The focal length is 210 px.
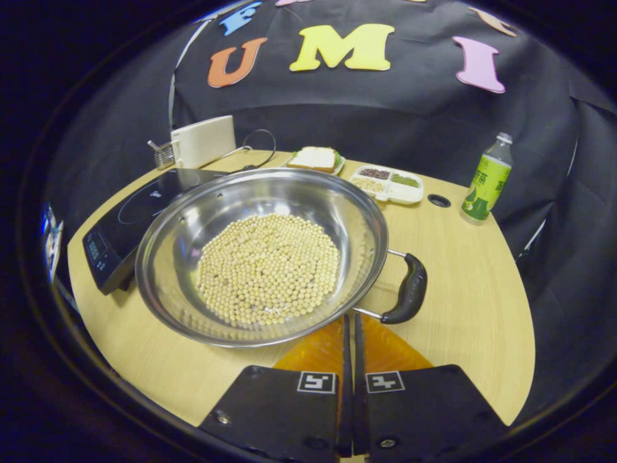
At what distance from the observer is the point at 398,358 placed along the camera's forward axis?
7.7cm

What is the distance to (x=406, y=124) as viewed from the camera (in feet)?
1.73

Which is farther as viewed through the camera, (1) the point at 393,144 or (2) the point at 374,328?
(1) the point at 393,144

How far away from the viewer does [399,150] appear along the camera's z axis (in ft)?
1.95

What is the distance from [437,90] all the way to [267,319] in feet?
2.50

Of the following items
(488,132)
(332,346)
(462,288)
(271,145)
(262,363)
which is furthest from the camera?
(271,145)

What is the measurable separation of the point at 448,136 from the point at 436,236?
1.567ft

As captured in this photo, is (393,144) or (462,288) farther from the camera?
(393,144)

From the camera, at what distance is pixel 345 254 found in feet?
0.72

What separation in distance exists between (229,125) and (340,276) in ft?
2.27

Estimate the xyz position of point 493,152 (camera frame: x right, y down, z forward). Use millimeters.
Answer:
(305, -162, 222)

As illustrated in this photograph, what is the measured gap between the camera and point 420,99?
1.488ft

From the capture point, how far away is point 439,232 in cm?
29.2

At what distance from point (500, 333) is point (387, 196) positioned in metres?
0.33

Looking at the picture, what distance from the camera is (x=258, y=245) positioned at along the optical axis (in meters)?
0.25

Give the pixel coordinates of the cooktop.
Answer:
(129, 215)

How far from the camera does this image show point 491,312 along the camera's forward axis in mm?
154

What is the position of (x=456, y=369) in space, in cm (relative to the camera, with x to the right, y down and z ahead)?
(5.7, 6.6, 5.0)
